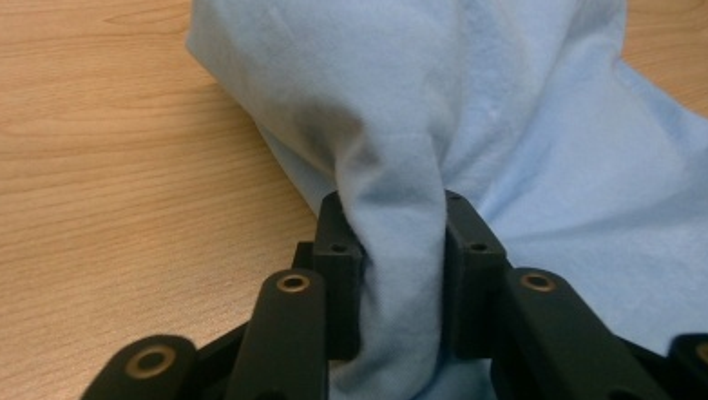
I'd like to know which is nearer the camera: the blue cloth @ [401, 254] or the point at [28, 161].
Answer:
the blue cloth @ [401, 254]
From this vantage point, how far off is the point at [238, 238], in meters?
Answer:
0.12 m
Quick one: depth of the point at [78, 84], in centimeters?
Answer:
14 cm
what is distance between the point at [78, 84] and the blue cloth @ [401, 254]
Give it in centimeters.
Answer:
13 cm
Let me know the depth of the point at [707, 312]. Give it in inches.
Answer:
5 in
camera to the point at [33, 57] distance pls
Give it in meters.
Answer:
0.14 m
